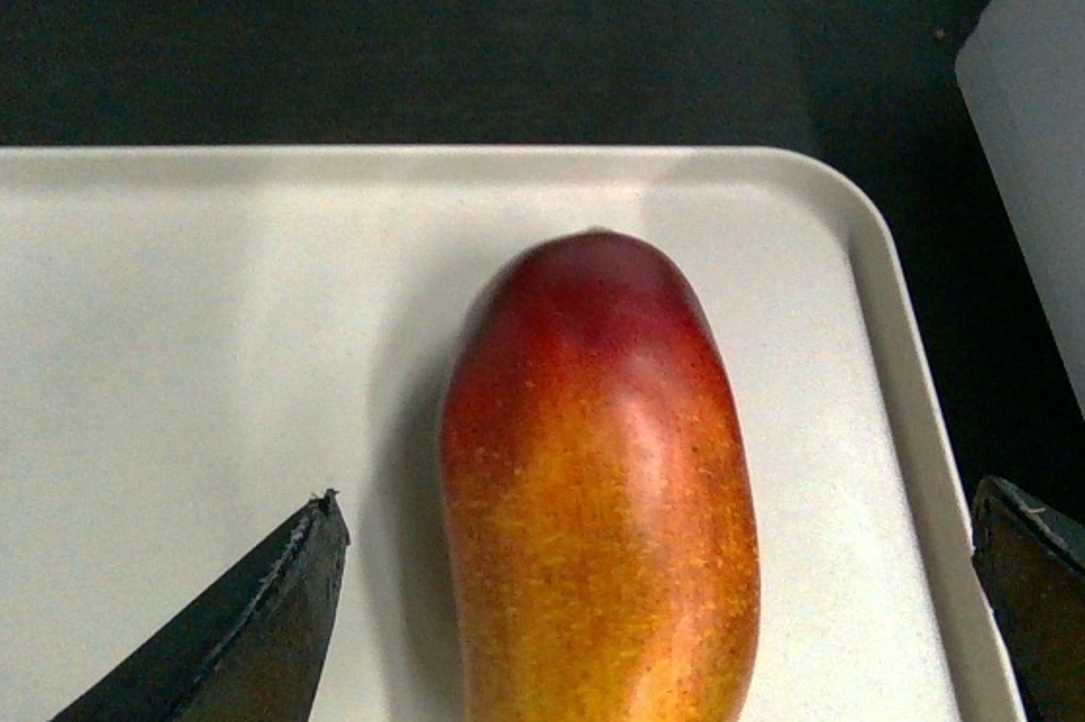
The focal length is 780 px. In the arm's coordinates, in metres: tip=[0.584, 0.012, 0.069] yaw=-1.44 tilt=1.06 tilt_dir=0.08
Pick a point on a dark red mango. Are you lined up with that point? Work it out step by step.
Dark red mango: pixel (600, 509)
Spot straight below the gripper: (629, 562)
Offset right in the picture ≈ -0.004 m
Offset up in the picture ≈ 0.009 m
Picture right, in the arm's axes = (cos(yaw), sin(yaw)) = (cos(-1.44), sin(-1.44)) = (0.130, -0.991)
Picture up, in the arm's axes = (-sin(yaw), cos(yaw)) = (0.991, 0.130)
Move = offset right · picture right + offset up · picture up = -0.004 · (0.130, -0.991) + 0.009 · (0.991, 0.130) = (0.008, 0.005) m
Goal = tip + move = (0.584, 0.012) + (0.008, 0.005) = (0.592, 0.017) m
Length of the move = √(0.008² + 0.005²) = 0.009 m
Lined up (within 0.02 m)? 0.009 < 0.02, so yes
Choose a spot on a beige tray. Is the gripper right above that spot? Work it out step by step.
Beige tray: pixel (142, 350)
Spot straight below the gripper: (629, 562)
Offset right in the picture ≈ -0.114 m
Offset up in the picture ≈ 0.065 m
Picture right, in the arm's axes = (cos(yaw), sin(yaw)) = (cos(-1.44), sin(-1.44)) = (0.130, -0.991)
Picture up, in the arm's axes = (-sin(yaw), cos(yaw)) = (0.991, 0.130)
Move = offset right · picture right + offset up · picture up = -0.114 · (0.130, -0.991) + 0.065 · (0.991, 0.130) = (0.050, 0.121) m
Goal = tip + move = (0.584, 0.012) + (0.050, 0.121) = (0.634, 0.133) m
Length of the move = √(0.050² + 0.121²) = 0.131 m
Lined up (within 0.02 m)? 0.131 ≥ 0.02, so no
